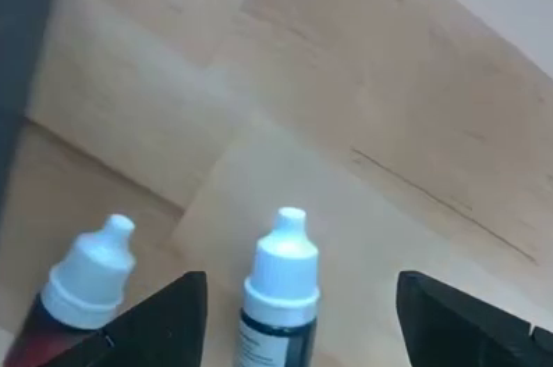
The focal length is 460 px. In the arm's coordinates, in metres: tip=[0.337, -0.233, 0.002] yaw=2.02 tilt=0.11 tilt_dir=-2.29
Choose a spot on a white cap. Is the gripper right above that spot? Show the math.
White cap: at (81, 295)
Spot straight below the gripper: (312, 294)
Offset right in the picture ≈ -0.056 m
Offset up in the picture ≈ -0.002 m
Picture right, in the arm's axes = (cos(yaw), sin(yaw)) = (cos(2.02), sin(2.02)) = (-0.434, 0.901)
Picture up, in the arm's axes = (-sin(yaw), cos(yaw)) = (-0.901, -0.434)
Move = offset right × picture right + offset up × picture up = -0.056 × (-0.434, 0.901) + (-0.002) × (-0.901, -0.434) = (0.026, -0.050) m
Target = tip + move = (0.337, -0.233) + (0.026, -0.050) = (0.363, -0.283) m
Distance to move = √(0.026² + (-0.050)²) = 0.056 m
Lined up (within 0.02 m)? 0.056 ≥ 0.02, so no
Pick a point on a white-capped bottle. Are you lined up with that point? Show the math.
White-capped bottle: at (279, 312)
Spot straight below the gripper: (312, 294)
Offset right in the picture ≈ -0.008 m
Offset up in the picture ≈ -0.004 m
Picture right, in the arm's axes = (cos(yaw), sin(yaw)) = (cos(2.02), sin(2.02)) = (-0.434, 0.901)
Picture up, in the arm's axes = (-sin(yaw), cos(yaw)) = (-0.901, -0.434)
Move = offset right × picture right + offset up × picture up = -0.008 × (-0.434, 0.901) + (-0.004) × (-0.901, -0.434) = (0.007, -0.005) m
Target = tip + move = (0.337, -0.233) + (0.007, -0.005) = (0.344, -0.238) m
Distance to move = √(0.007² + (-0.005)²) = 0.009 m
Lined up (within 0.02 m)? 0.009 < 0.02, so yes
